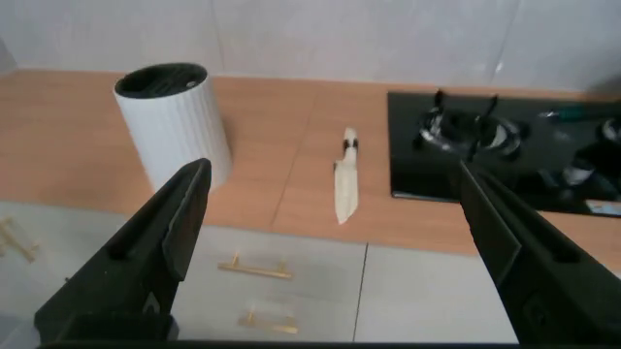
- What's the as-the-crow-flies distance from the point at [365, 71] to the point at [224, 142], in millimeters? Leave out the unit.
= 528
- What's the as-the-crow-flies distance from the point at [573, 93] to the point at [529, 27], in millimeters? Leave out the unit.
= 228
- What's the as-the-crow-flies distance from the point at [35, 134] to the point at [462, 282], in millimeters? Leave out the unit.
= 1021
- If I'm looking through this camera, how far away is the point at [529, 27], in millimeters? Leave out the unit.
= 776
- What distance separates the point at [462, 282] from the camera, in millimeters? Leave out the unit.
= 538
- Guess how far the point at [224, 142] is from the lens. (in millimeters) Leave out the unit.
= 585
- How far does the point at [365, 71] lie from the point of view of this shot, in millimeters? Leave out the unit.
= 925
